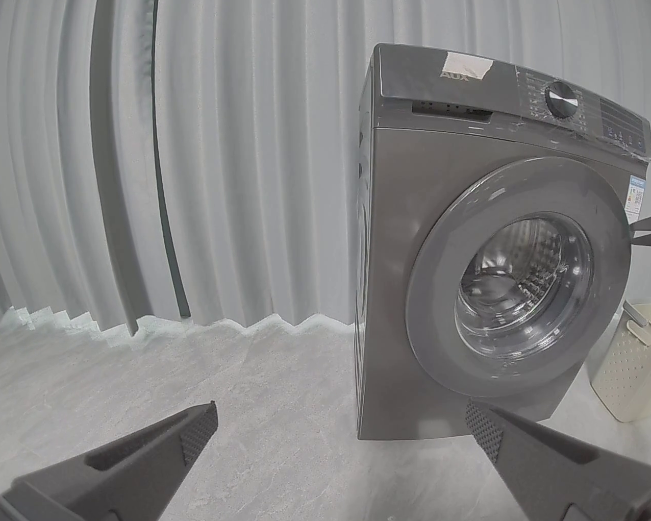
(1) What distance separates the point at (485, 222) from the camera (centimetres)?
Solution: About 37.2 cm from the camera.
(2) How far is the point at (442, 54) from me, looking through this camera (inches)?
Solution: Looks like 11.5 in.
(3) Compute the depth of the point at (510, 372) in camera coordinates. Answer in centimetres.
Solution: The camera is 48.4 cm from the point at (510, 372).
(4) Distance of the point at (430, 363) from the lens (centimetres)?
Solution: It's roughly 45.4 cm from the lens.
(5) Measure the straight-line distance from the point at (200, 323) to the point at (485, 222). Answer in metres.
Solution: About 1.112 m, straight-line.
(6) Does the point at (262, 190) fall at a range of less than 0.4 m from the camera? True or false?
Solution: False.
